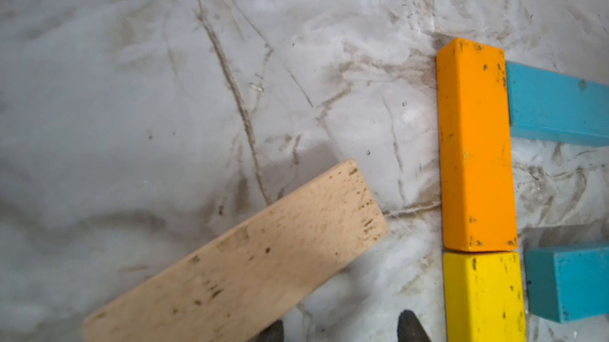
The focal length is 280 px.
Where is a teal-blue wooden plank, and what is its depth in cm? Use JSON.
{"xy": [603, 278], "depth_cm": 13.5}
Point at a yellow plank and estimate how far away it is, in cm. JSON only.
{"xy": [487, 336], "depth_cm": 11.0}
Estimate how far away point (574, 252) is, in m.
0.130
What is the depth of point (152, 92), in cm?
9.5
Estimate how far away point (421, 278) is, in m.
0.120
